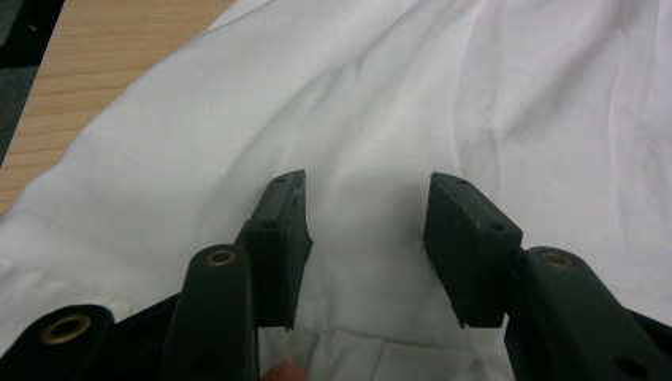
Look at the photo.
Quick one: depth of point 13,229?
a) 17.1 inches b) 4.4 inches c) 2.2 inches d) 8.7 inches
b)
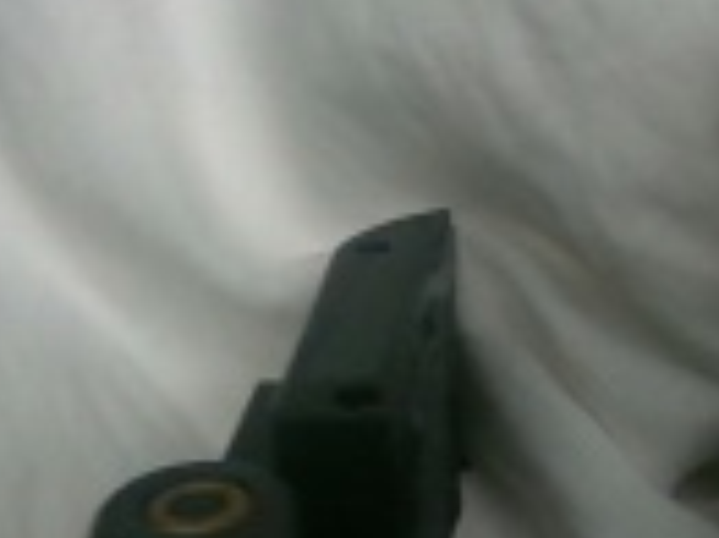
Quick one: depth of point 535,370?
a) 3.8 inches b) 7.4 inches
a)
